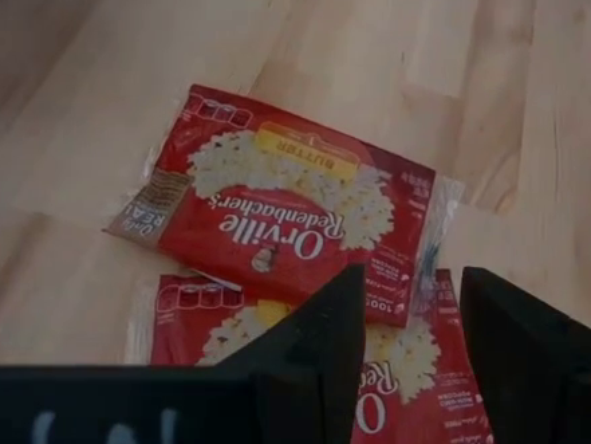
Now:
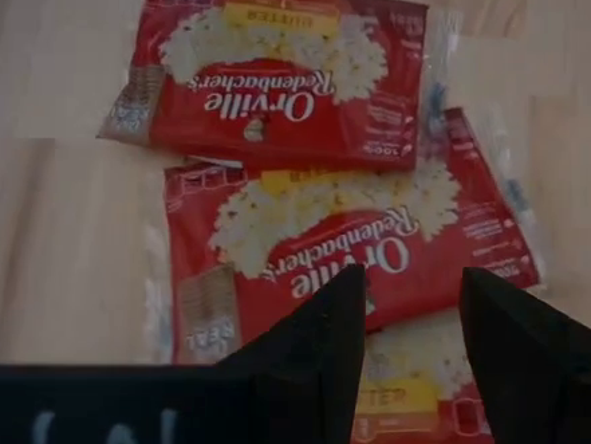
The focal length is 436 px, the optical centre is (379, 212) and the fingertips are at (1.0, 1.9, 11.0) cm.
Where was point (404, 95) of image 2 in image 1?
[404, 253]
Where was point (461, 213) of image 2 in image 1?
[438, 380]
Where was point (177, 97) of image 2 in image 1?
[195, 210]
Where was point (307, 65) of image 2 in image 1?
[322, 205]
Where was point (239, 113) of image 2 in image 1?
[251, 239]
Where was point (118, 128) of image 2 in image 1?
[129, 227]
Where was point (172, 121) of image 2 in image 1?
[184, 233]
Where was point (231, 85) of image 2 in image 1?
[249, 209]
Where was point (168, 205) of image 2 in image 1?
[157, 315]
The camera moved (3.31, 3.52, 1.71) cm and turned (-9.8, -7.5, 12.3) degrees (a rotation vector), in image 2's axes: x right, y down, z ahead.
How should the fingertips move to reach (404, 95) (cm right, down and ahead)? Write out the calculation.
In image 1: (404, 253)
Lens distortion: small
Corrected for the turn = (404, 253) rotated by (9.8, 7.5, -12.3) degrees = (462, 166)
Parallax in y = 166 - 95 = 71 px
Pixels from centre = 166 - 212 = -46 px
Depth = (focal length * move down - pixels from centre * move ahead) / parallax = (436 * 3.52 - (-46) * 1.71) / 71 = (1534.72 - (-78.66)) / 71 = 1613.38 / 71 = 22.7 cm
Right of the camera = (x - centre x) * depth / focal length = (404 - 379) * 22.7 / 436 = 1.3 cm
Down from the camera = (y - centre y) * depth / focal length = (95 - 212) * 22.7 / 436 = -6.1 cm
Offset = (right, down, depth) - fingertips = (1.3, -6.1, 22.7) - (1.0, 1.9, 11.0) = (0.3, -8.0, 11.7) cm
Between the fingers? no
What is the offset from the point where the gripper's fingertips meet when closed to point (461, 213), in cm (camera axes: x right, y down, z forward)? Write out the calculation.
In image 1: (438, 380)
Lens distortion: small
Corrected for the turn = (438, 380) rotated by (9.8, 7.5, -12.3) degrees = (519, 281)
Parallax in y = 281 - 213 = 68 px
Pixels from centre = 281 - 212 = 69 px
Depth = (focal length * move down - pixels from centre * move ahead) / parallax = (436 * 3.52 - 69 * 1.71) / 68 = (1534.72 - 117.99) / 68 = 1416.73 / 68 = 20.8 cm
Right of the camera = (x - centre x) * depth / focal length = (461 - 379) * 20.8 / 436 = 3.9 cm
Down from the camera = (y - centre y) * depth / focal length = (213 - 212) * 20.8 / 436 = 0.0 cm
Offset = (right, down, depth) - fingertips = (3.9, 0.0, 20.8) - (1.0, 1.9, 11.0) = (2.9, -1.9, 9.8) cm
Between the fingers? no
